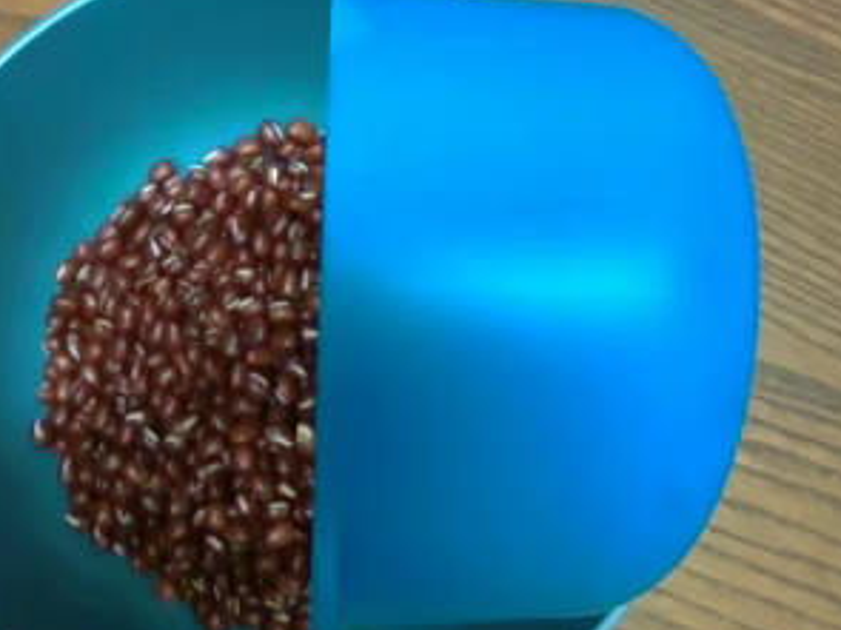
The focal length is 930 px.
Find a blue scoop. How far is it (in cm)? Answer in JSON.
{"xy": [540, 240], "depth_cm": 9.6}
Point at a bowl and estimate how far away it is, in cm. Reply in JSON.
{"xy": [178, 55], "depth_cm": 21.0}
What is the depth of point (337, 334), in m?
0.09
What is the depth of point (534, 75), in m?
0.10
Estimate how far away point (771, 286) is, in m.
0.30
